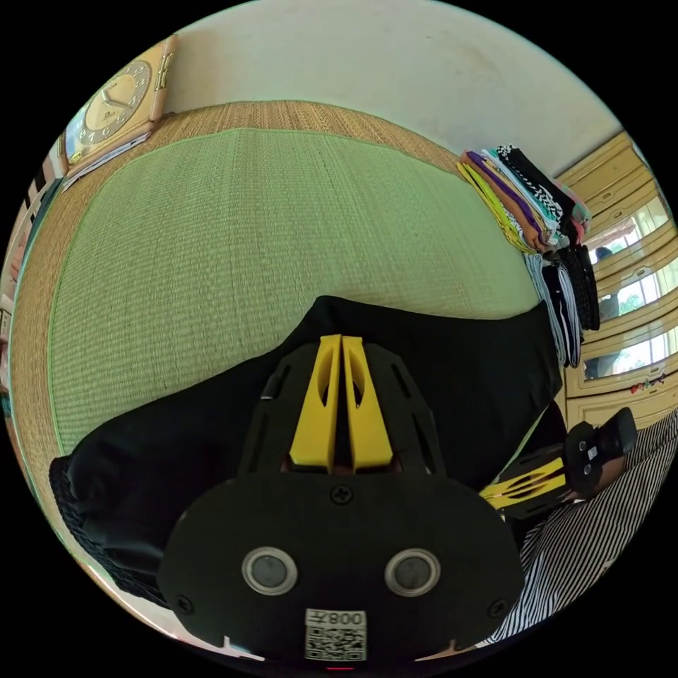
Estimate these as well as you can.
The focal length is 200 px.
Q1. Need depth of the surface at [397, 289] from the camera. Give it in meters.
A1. 0.250

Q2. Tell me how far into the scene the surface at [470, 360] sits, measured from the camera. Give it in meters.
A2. 0.250

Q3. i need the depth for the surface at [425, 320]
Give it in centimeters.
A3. 23.6

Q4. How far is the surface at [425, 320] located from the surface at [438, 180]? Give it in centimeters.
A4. 45.7

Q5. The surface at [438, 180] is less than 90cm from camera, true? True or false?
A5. true

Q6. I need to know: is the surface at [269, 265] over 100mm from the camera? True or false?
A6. true

